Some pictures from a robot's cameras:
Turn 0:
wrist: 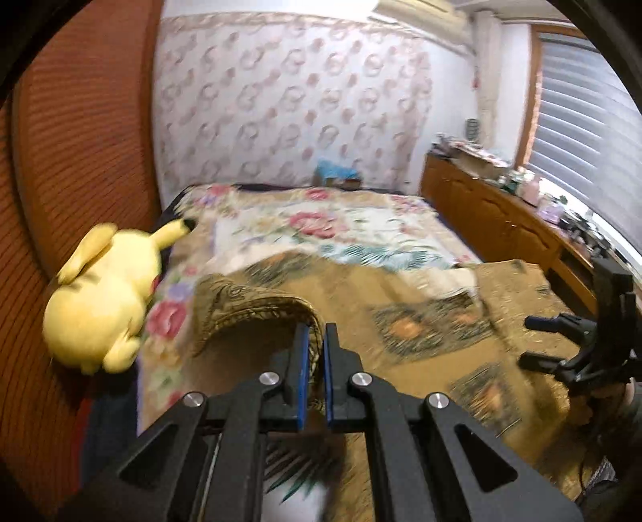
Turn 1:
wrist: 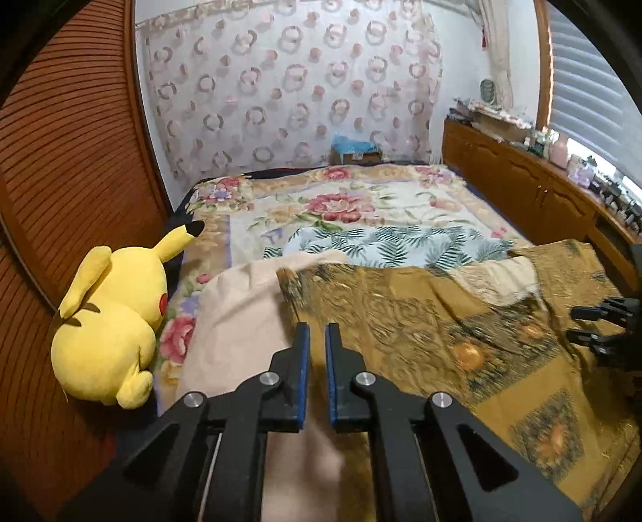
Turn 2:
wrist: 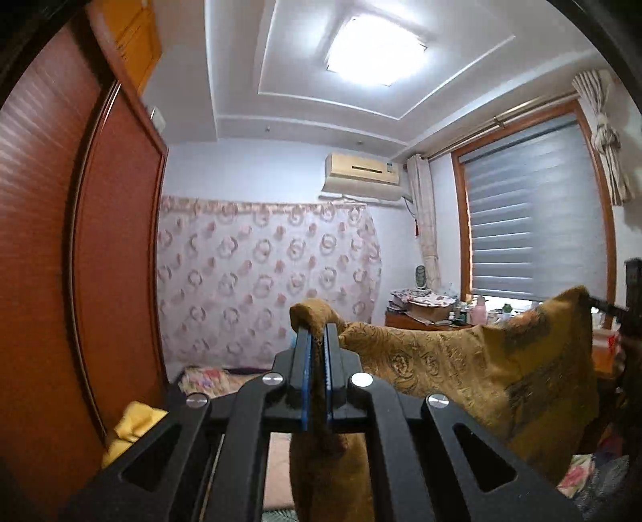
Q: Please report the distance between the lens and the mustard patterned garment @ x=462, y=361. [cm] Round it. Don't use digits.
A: Fifteen centimetres
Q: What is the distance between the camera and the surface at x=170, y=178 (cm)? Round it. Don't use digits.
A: One hundred ninety-five centimetres
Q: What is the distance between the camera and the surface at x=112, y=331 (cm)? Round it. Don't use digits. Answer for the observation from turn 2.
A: Sixty-three centimetres
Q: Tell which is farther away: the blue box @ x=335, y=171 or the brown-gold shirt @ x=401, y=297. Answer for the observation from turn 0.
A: The blue box
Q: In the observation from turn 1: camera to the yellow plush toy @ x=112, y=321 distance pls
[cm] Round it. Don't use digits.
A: Thirty-two centimetres
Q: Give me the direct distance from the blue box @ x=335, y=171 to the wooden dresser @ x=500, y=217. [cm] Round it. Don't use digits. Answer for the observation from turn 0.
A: One hundred thirty-one centimetres
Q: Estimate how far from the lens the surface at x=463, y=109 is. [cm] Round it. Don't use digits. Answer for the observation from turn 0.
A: One hundred seventy-four centimetres
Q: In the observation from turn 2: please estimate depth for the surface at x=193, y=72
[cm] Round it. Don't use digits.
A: One hundred ten centimetres
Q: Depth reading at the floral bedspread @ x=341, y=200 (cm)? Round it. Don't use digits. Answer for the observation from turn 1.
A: Ninety-nine centimetres
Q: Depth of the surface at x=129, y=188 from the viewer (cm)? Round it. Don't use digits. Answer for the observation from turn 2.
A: Seventy-six centimetres
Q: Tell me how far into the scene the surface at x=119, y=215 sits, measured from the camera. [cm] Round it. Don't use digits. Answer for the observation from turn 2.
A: Seventy centimetres
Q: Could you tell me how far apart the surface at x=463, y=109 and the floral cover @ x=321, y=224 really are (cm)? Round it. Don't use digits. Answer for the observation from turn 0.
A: Two hundred seven centimetres
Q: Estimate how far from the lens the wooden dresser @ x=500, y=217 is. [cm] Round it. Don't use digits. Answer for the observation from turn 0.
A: One hundred twenty-nine centimetres
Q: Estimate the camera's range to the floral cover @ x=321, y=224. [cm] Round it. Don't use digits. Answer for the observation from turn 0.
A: One hundred six centimetres
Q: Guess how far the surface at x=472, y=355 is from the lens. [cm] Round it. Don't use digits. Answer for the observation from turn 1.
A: Nineteen centimetres
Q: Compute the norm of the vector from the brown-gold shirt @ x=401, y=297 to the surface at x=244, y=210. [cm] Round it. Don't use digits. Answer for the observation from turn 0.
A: Ninety-six centimetres
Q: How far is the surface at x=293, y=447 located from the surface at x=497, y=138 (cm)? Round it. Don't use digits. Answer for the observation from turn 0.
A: Two hundred forty-three centimetres
